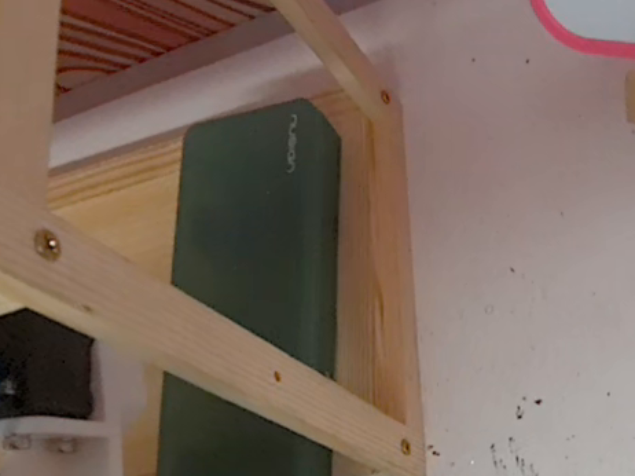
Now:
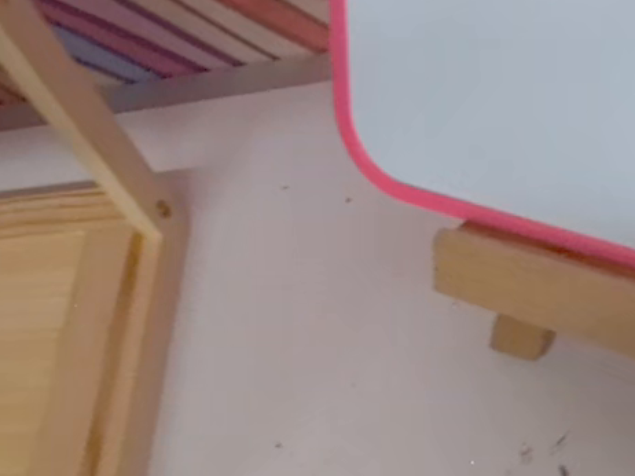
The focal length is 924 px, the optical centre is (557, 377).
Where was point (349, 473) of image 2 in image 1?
[573, 282]
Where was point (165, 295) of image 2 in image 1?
[400, 166]
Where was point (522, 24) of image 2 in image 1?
out of view
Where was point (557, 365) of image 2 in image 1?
out of view
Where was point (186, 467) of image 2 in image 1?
[444, 297]
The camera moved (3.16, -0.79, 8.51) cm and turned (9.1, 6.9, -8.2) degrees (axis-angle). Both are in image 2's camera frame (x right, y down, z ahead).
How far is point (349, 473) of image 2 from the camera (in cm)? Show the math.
Same point in image 1: (573, 282)
Lens distortion: small, but non-square pixels can throw off triangulation
Estimated depth: about 32.3 cm
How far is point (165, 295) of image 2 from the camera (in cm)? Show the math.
Same point in image 1: (400, 166)
Lens distortion: small, but non-square pixels can throw off triangulation
Estimated depth: about 35.5 cm
